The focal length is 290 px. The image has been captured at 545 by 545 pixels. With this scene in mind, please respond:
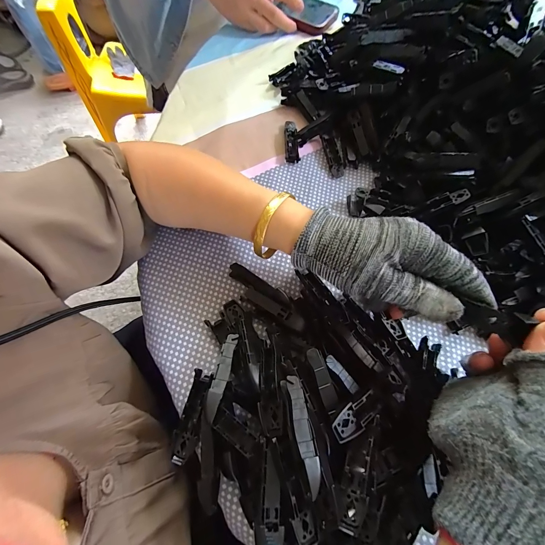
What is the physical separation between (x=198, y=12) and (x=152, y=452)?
2.727 feet

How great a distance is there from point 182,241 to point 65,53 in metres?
1.18

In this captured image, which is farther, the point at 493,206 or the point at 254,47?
the point at 254,47

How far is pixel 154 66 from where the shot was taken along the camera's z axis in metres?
0.76

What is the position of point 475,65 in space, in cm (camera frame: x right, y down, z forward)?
(20.6, -21.0, 29.7)

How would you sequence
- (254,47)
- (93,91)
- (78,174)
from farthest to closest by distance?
1. (93,91)
2. (254,47)
3. (78,174)

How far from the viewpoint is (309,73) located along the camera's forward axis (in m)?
0.40

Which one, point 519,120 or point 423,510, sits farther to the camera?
point 519,120

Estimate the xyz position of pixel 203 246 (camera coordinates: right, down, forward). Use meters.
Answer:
(-0.071, -0.027, 0.302)

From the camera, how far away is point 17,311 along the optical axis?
0.18 meters

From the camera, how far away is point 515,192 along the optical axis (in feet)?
0.93

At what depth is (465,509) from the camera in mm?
160

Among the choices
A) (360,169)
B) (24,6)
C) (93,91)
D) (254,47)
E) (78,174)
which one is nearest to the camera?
(78,174)

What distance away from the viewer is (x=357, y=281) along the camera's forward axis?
188mm

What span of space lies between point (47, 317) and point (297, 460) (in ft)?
0.66

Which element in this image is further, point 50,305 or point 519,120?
point 519,120

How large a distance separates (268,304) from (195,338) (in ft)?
0.24

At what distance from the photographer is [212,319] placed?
0.28 m

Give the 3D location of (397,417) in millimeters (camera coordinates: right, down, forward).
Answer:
(99, 115, 232)

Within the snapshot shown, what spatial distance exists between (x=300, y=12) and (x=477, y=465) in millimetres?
619

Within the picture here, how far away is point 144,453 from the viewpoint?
26.0cm

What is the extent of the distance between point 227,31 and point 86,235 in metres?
0.47

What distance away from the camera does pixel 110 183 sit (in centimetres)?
23.4
